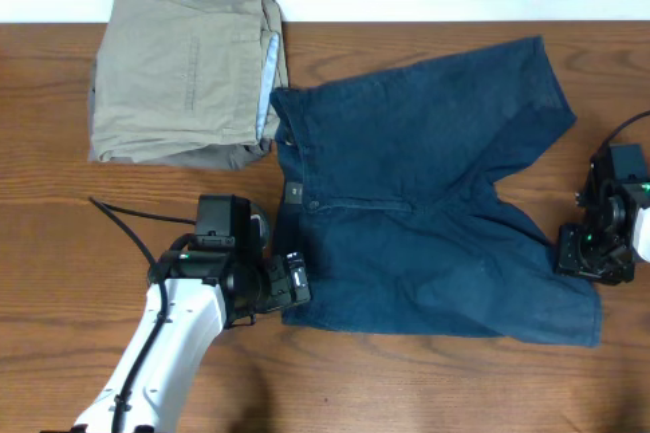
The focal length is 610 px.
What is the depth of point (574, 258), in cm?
79.8
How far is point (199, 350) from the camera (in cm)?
54.8
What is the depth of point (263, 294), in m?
0.748
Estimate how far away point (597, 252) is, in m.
0.754
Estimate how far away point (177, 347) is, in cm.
50.6
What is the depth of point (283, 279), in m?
0.770
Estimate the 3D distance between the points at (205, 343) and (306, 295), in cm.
22.9
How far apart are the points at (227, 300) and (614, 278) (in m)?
0.489
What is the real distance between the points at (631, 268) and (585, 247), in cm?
7.9
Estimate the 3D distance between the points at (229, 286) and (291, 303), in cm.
16.7
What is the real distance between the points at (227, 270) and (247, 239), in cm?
9.9
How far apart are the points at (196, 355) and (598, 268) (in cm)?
50.4
